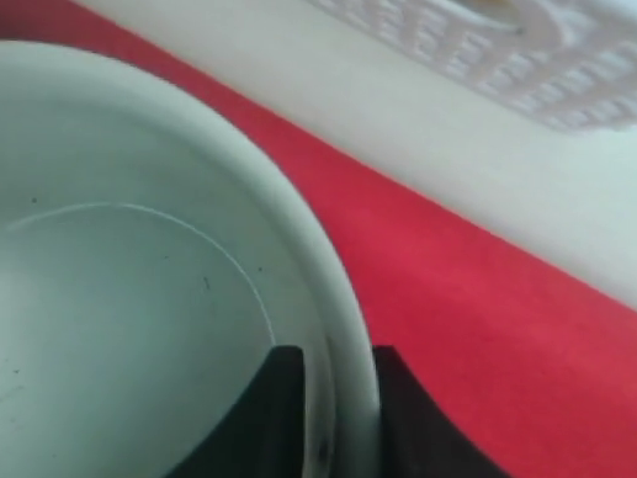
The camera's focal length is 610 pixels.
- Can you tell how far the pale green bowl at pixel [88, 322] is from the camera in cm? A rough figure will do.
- about 14 cm
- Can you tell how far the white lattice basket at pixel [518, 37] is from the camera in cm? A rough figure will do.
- about 9 cm
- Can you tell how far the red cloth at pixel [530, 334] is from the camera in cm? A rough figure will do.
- about 14 cm
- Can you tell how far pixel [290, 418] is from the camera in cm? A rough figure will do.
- about 9 cm
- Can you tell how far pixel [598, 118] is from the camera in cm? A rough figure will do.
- about 12 cm
